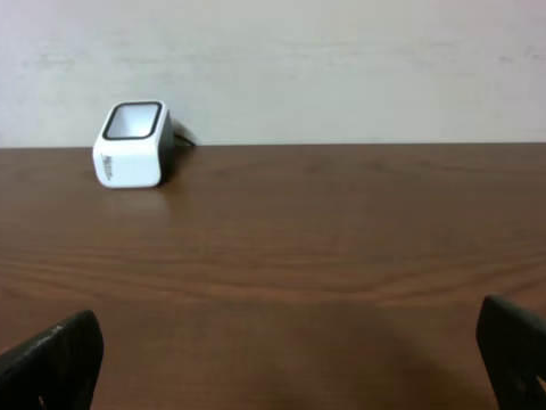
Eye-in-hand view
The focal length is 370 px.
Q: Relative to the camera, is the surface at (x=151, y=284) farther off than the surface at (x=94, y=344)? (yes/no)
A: Yes
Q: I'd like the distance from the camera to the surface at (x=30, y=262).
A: About 37.9 cm
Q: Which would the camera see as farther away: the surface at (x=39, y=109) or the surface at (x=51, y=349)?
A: The surface at (x=39, y=109)
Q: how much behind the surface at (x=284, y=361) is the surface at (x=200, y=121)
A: About 33.6 cm
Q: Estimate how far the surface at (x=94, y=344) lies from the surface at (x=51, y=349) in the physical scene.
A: About 1.7 cm
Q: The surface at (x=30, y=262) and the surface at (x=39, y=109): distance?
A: About 35.2 cm
